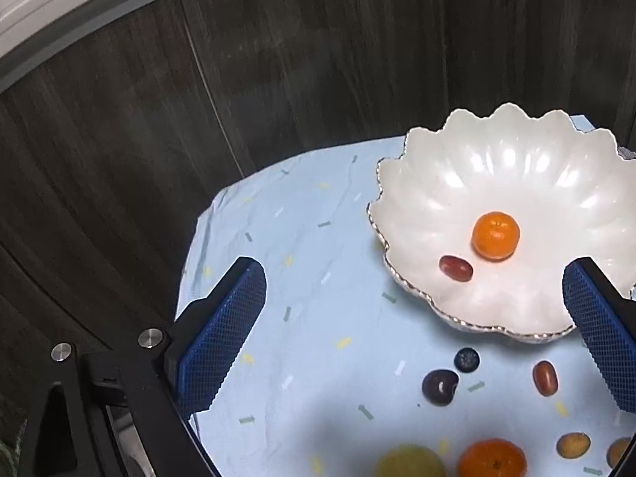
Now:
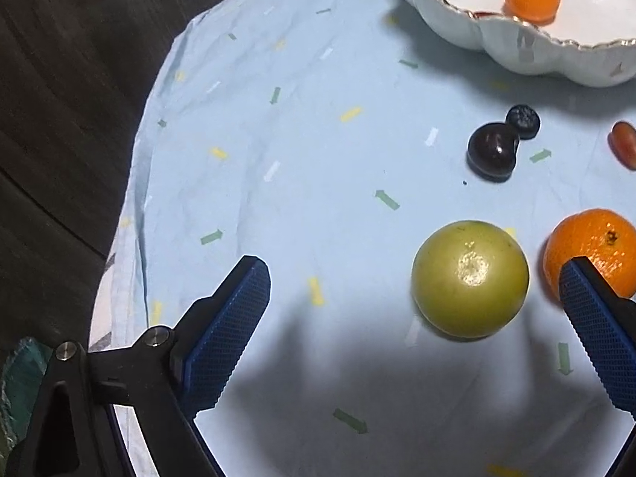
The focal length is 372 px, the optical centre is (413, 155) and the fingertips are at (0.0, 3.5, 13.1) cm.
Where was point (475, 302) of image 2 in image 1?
out of view
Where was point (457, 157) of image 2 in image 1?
[415, 385]
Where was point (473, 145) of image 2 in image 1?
[426, 383]
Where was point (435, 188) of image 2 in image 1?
[398, 405]
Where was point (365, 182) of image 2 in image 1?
[352, 396]
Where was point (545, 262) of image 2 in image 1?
[460, 466]
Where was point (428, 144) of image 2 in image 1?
[396, 373]
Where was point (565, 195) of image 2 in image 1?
[488, 415]
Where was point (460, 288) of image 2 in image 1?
out of view
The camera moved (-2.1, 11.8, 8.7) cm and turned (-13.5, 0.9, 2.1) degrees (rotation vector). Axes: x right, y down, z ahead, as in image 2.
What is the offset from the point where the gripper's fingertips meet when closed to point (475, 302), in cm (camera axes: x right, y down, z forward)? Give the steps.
Match in image 1: out of view, so can't triangulate
Depth ≈ 12.4 cm
Right of the camera ≈ 2.2 cm
Down from the camera ≈ 5.3 cm
From the fingertips = (right, down, depth) − fingertips = (2.2, 5.3, 12.4) − (0.0, 3.5, 13.1) = (2.2, 1.8, -0.7) cm
Between the fingers? maybe
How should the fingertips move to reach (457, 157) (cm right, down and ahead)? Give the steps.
Match in image 1: (415, 385)
Lens distortion: too large to triangulate
Depth ≈ 20.8 cm
Right of the camera = (x − centre x) × depth / focal length = (457 − 413) × 20.8 / 372 = 2.5 cm
Down from the camera = (y − centre y) × depth / focal length = (157 − 155) × 20.8 / 372 = 0.1 cm
From the fingertips = (right, down, depth) − fingertips = (2.5, 0.1, 20.8) − (0.0, 3.5, 13.1) = (2.5, -3.4, 7.7) cm
Between the fingers? no
